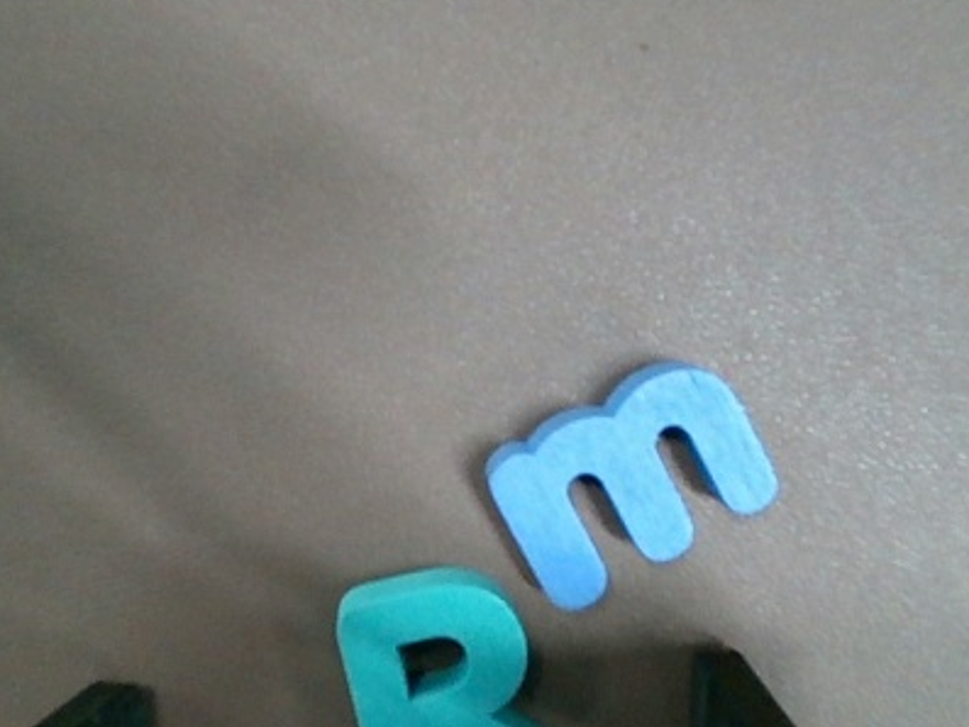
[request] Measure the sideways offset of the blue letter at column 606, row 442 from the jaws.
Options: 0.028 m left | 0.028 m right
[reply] 0.028 m right
